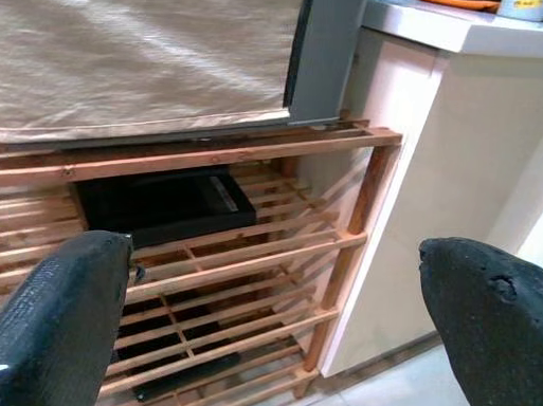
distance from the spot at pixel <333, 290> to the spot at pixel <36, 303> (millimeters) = 805
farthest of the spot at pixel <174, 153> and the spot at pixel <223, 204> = spot at pixel <223, 204>
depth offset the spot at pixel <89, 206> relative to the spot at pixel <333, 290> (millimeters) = -213
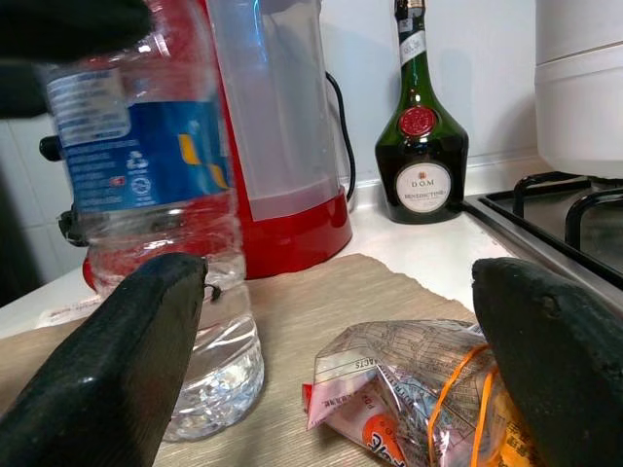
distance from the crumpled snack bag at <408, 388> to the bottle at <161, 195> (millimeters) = 100
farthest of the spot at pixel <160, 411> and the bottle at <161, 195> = bottle at <161, 195>
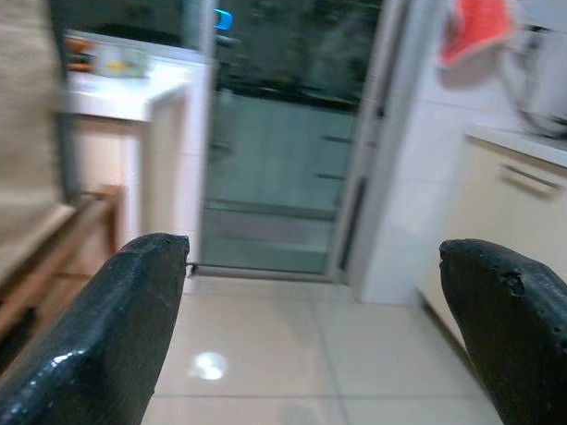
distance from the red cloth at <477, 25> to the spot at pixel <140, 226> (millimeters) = 1015
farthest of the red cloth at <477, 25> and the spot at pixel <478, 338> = red cloth at <477, 25>
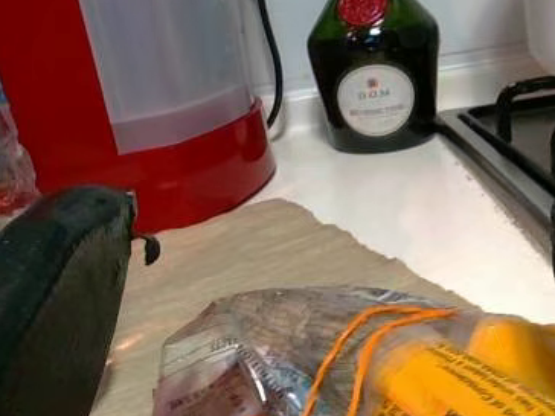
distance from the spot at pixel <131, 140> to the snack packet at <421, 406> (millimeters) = 284
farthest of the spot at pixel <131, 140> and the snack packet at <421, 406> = spot at pixel <131, 140>
